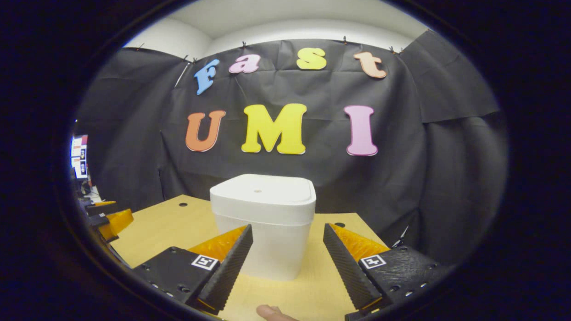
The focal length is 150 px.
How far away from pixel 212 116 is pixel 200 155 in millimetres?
296

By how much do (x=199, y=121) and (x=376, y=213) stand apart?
1.29 m

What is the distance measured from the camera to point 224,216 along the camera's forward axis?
227 millimetres

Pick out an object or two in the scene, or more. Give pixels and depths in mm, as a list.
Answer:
- bin [264, 223]: 220 mm

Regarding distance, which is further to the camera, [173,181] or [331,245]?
[173,181]

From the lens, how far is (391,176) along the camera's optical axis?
0.66 meters

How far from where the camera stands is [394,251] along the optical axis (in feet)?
0.19

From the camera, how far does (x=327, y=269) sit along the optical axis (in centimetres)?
31.2

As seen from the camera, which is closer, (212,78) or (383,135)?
(383,135)

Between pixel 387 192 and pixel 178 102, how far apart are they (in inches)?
62.92

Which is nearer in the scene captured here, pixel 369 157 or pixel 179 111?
pixel 369 157

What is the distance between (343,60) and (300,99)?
0.47 m

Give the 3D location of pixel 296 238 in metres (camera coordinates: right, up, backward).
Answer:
(0.018, -0.154, -0.222)

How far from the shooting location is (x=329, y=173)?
727 millimetres

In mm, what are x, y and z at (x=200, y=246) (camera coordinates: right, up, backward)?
(-71, -79, -84)

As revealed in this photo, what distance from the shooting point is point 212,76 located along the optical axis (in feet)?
2.69

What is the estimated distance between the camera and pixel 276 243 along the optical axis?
0.23 meters

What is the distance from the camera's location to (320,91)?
731mm
